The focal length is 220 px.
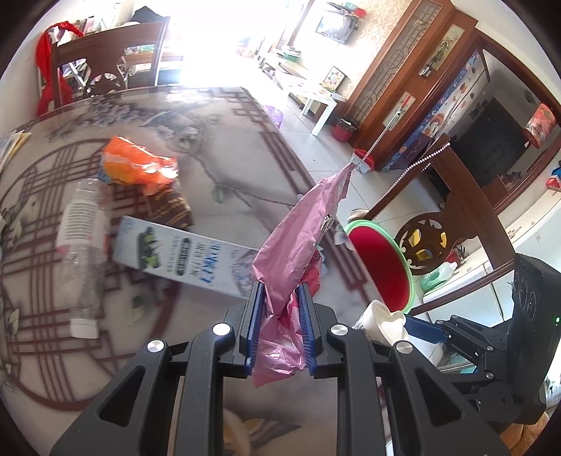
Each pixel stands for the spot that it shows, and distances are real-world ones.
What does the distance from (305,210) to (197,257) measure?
122 millimetres

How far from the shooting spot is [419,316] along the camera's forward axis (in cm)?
132.4

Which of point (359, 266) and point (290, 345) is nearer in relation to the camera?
point (290, 345)

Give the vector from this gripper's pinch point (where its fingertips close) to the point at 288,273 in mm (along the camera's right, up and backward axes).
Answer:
(5, 14, 10)

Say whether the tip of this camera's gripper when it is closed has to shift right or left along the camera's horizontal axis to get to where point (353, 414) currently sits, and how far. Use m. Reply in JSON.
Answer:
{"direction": "right", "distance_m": 0.019}

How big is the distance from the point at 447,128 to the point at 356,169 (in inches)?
68.06

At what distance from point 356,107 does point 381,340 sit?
265.5 centimetres

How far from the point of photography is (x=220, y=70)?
2.422 m

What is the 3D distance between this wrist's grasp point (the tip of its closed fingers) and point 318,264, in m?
0.030

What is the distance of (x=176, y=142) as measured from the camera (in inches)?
12.62

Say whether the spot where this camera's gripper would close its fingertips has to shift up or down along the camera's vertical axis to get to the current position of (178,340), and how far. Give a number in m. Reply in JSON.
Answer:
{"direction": "down", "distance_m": 0.070}

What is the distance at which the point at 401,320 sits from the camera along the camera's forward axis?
157mm

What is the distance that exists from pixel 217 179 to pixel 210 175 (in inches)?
0.48

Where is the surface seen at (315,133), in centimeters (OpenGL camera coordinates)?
(37.2, 108.4, -208.2)

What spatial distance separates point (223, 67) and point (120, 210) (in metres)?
3.587

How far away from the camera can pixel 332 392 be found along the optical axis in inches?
7.94

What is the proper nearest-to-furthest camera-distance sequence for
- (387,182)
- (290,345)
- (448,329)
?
(290,345), (448,329), (387,182)

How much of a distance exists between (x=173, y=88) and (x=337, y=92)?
2.578 metres

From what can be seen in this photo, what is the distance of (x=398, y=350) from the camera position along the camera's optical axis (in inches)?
2.43

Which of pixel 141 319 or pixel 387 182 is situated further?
pixel 387 182

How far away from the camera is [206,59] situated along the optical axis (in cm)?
258.4

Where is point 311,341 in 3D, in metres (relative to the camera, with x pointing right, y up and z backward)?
(0.011, -0.038, -0.072)

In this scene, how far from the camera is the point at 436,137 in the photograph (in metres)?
2.094

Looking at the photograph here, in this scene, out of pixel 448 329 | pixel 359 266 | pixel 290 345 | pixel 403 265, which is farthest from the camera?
pixel 403 265

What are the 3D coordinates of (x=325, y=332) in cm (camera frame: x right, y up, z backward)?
(1.8, -3.8, -7.9)

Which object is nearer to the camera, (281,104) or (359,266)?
(359,266)

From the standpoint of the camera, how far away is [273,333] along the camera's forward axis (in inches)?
4.04
